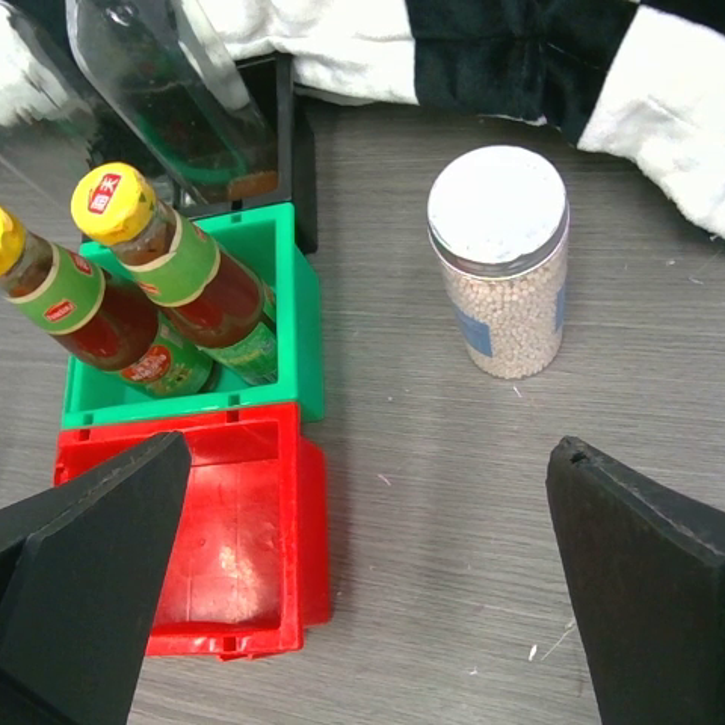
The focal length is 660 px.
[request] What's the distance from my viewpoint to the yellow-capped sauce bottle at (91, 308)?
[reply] 31.9 cm
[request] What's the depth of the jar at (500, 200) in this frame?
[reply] 26.6 cm
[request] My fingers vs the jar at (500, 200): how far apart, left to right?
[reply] right 5.5 cm
